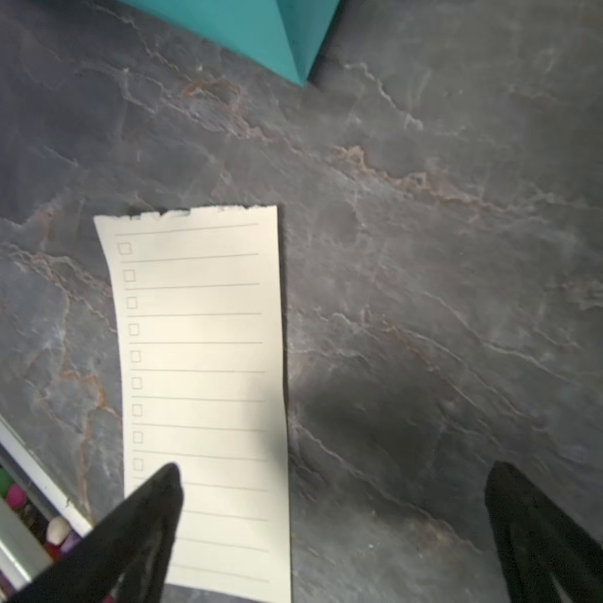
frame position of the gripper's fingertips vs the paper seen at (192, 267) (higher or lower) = lower
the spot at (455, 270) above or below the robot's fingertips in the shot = above
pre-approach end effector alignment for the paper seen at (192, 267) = left by 5.6 cm and up by 3.8 cm
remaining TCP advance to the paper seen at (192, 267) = 5.9 cm
